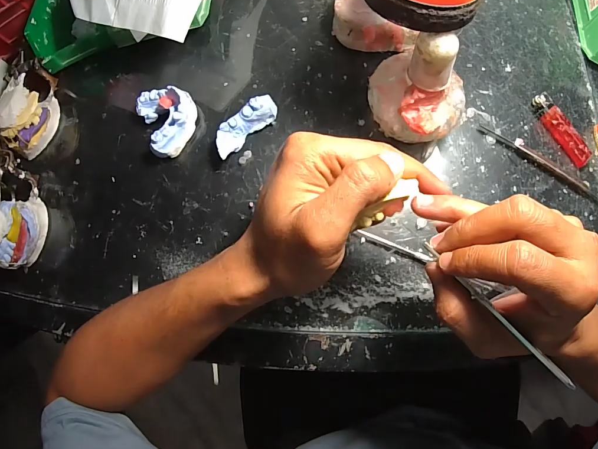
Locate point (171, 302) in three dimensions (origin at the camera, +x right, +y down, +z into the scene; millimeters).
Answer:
(-83, 49, 218)

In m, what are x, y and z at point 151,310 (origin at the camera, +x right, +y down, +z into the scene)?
(-0.099, 0.055, 0.221)

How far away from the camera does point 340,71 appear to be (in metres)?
0.308

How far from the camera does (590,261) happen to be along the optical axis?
0.445 feet

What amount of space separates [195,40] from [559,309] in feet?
1.259

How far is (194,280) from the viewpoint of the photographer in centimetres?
21.6

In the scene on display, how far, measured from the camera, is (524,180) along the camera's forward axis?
0.280 metres

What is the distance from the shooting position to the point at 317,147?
186 millimetres

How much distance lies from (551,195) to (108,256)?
41.9cm

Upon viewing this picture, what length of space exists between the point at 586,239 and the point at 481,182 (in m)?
0.152

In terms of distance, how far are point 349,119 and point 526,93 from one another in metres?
0.184

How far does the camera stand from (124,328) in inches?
8.81

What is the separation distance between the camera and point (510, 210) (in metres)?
0.150

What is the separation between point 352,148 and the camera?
0.610ft

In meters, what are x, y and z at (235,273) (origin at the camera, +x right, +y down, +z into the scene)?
(-0.037, 0.028, 0.208)

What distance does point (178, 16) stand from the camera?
24.7 centimetres
